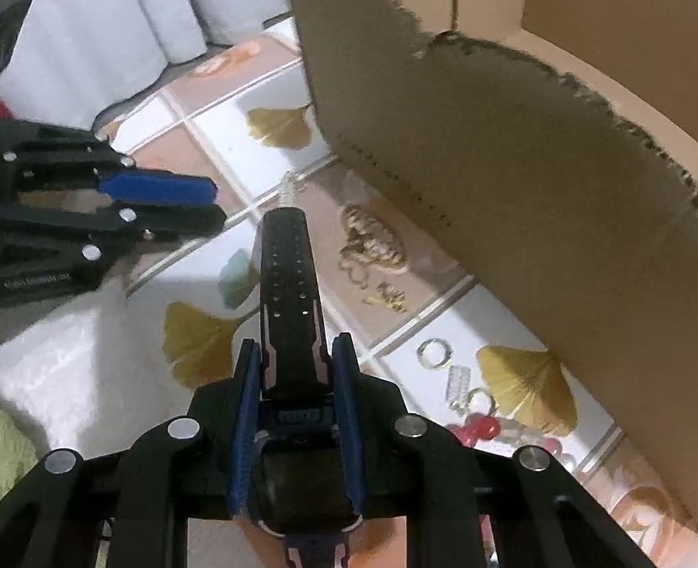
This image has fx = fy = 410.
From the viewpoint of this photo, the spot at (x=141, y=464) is 6.2 cm away.
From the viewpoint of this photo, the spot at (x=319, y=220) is 19.2 cm away.
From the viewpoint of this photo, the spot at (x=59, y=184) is 14.2 cm away.
